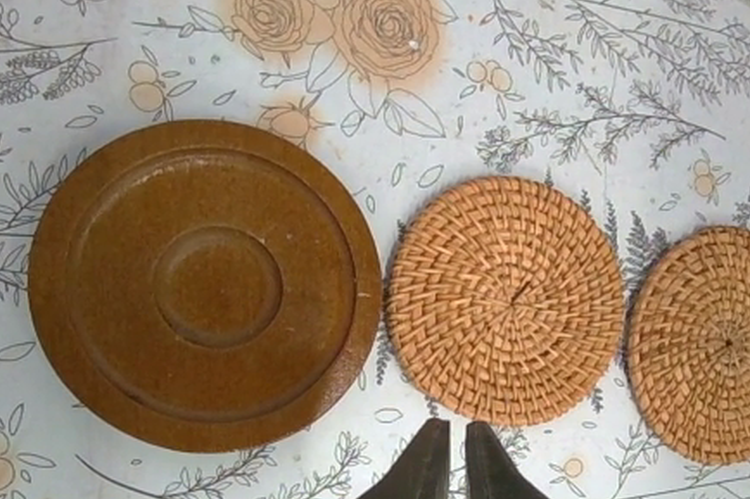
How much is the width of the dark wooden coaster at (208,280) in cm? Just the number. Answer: 10.7
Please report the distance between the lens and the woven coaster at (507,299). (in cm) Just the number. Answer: 26.1
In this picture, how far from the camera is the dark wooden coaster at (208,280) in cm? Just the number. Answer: 22.2
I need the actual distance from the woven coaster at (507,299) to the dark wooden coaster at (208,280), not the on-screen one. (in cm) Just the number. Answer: 10.8
